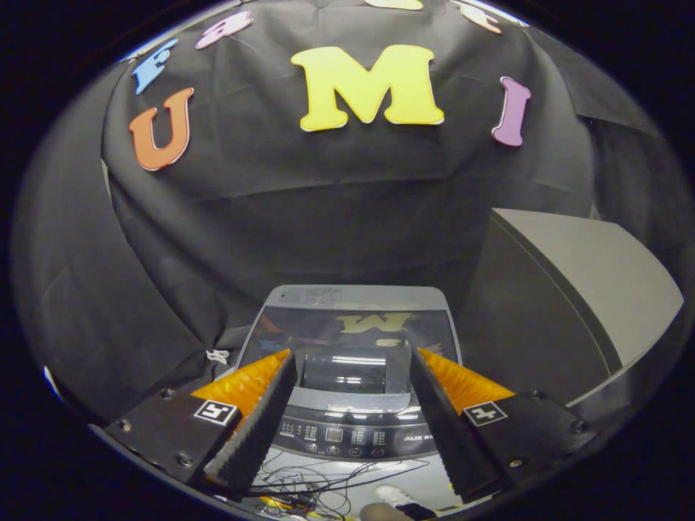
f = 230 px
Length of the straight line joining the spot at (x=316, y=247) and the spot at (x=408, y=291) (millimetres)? 363mm
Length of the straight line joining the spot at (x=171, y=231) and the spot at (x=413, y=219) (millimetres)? 809mm
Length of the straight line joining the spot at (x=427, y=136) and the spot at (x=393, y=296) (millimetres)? 460mm
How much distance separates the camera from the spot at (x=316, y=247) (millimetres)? 701mm
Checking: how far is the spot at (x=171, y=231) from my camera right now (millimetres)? 638mm
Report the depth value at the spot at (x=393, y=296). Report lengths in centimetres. 41.7cm
